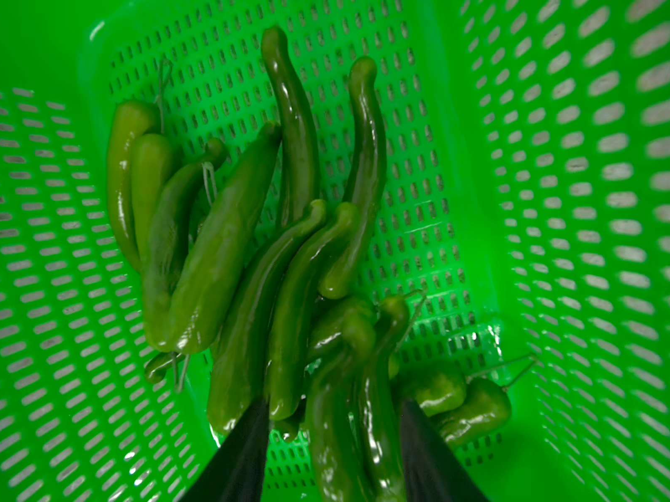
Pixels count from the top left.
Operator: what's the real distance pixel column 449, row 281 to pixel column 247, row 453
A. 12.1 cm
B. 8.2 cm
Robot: A.
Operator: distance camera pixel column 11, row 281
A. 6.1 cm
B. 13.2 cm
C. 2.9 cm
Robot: B.
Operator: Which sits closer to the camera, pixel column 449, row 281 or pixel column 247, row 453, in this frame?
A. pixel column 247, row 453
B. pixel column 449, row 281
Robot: A.
